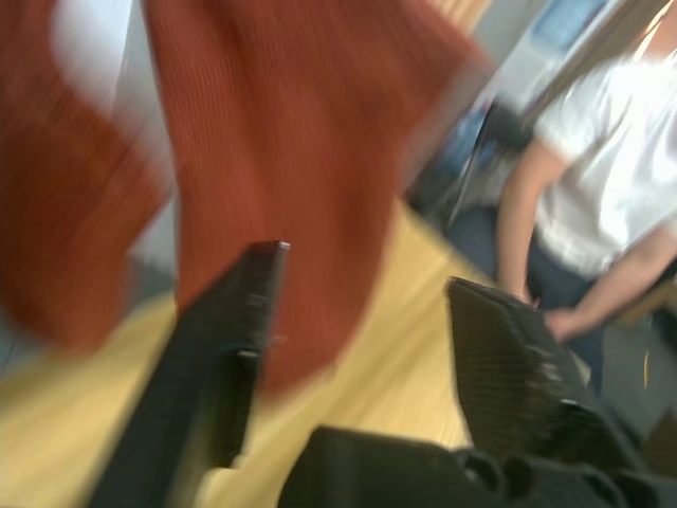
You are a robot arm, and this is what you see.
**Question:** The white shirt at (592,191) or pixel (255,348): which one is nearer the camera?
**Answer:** Pixel (255,348)

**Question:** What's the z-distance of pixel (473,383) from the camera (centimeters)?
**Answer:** 8.3 cm

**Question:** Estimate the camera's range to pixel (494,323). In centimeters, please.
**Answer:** 7.9 cm

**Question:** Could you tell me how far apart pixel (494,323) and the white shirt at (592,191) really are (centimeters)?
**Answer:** 89.2 cm

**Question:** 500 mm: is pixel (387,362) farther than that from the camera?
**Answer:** No

